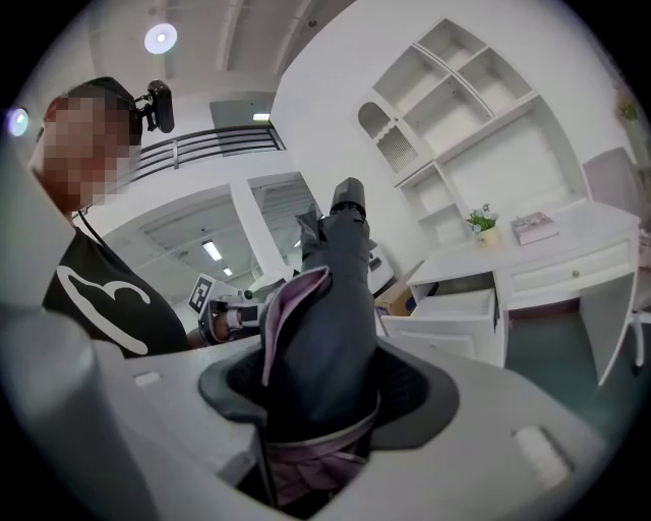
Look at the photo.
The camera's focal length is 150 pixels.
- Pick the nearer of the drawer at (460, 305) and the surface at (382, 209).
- The drawer at (460, 305) is closer.
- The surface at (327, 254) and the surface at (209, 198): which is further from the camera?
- That would be the surface at (209, 198).
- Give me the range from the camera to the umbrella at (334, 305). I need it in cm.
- Estimated at 9 cm.
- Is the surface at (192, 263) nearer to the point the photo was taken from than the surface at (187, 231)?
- No.
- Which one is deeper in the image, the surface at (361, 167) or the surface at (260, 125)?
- It's the surface at (260, 125).
